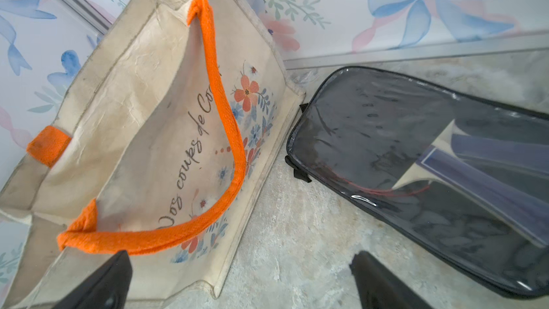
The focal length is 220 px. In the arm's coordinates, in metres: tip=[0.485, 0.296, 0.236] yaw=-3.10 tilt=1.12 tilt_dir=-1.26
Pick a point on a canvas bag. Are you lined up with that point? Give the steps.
Canvas bag: at (150, 130)
Where the gripper would land if it went straight down: (340, 283)
Offset right in the picture: about -0.079 m
Offset up in the picture: about 0.084 m
Picture right, in the arm's axes = (cos(yaw), sin(yaw)) = (cos(-3.10), sin(-3.10)) = (-0.999, -0.042)
Picture up, in the arm's axes = (-sin(yaw), cos(yaw)) = (0.042, -0.999)
Move = offset right * picture right + offset up * picture up = -0.079 * (-0.999, -0.042) + 0.084 * (0.042, -0.999) = (0.082, -0.081) m
Goal = tip + move = (0.485, 0.296) + (0.082, -0.081) = (0.567, 0.215) m
Length of the move = sqrt(0.082^2 + (-0.081)^2) = 0.115 m
Lined up (within 0.02 m)? 0.115 >= 0.02, so no
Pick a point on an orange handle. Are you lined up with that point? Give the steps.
Orange handle: at (231, 128)
Where the gripper would land if it went straight down: (340, 283)
Offset right in the picture: about -0.052 m
Offset up in the picture: about 0.120 m
Picture right, in the arm's axes = (cos(yaw), sin(yaw)) = (cos(-3.10), sin(-3.10)) = (-0.999, -0.042)
Picture up, in the arm's axes = (-sin(yaw), cos(yaw)) = (0.042, -0.999)
Move = offset right * picture right + offset up * picture up = -0.052 * (-0.999, -0.042) + 0.120 * (0.042, -0.999) = (0.057, -0.118) m
Goal = tip + move = (0.485, 0.296) + (0.057, -0.118) = (0.542, 0.178) m
Length of the move = sqrt(0.057^2 + (-0.118)^2) = 0.131 m
Lined up (within 0.02 m)? 0.131 >= 0.02, so no
